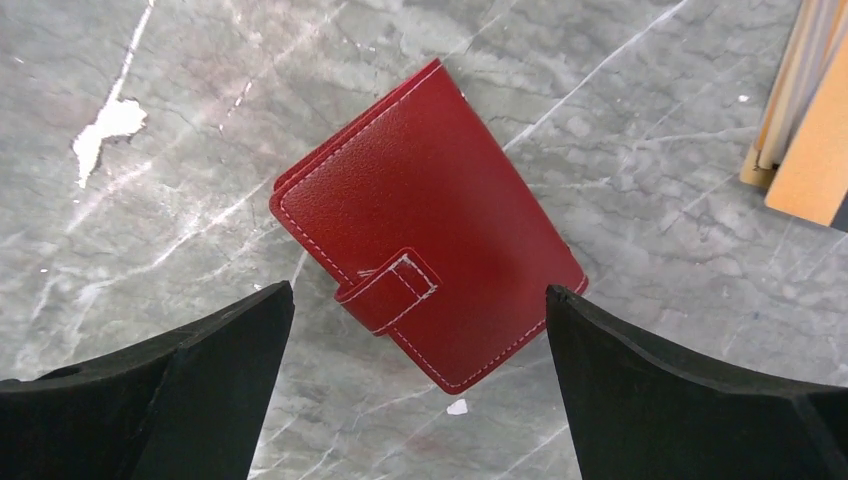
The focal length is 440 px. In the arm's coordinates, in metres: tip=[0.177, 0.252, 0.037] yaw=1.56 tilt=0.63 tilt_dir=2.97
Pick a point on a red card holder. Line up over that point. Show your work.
Red card holder: at (404, 204)
Spot straight below the gripper: (413, 284)
Offset right in the image ≈ -0.003 m
Offset up in the image ≈ 0.029 m
Image right, in the arm's axes = (cos(yaw), sin(yaw)) = (cos(1.56), sin(1.56)) = (0.011, 1.000)
Image up, in the arm's axes = (-sin(yaw), cos(yaw)) = (-1.000, 0.011)
Move = offset right × image right + offset up × image up = -0.003 × (0.011, 1.000) + 0.029 × (-1.000, 0.011) = (-0.029, -0.003) m
Target = tip + move = (0.177, 0.252) + (-0.029, -0.003) = (0.148, 0.249) m
Length of the move = √((-0.029)² + (-0.003)²) = 0.029 m
Already lined up (within 0.02 m)? 0.029 ≥ 0.02, so no
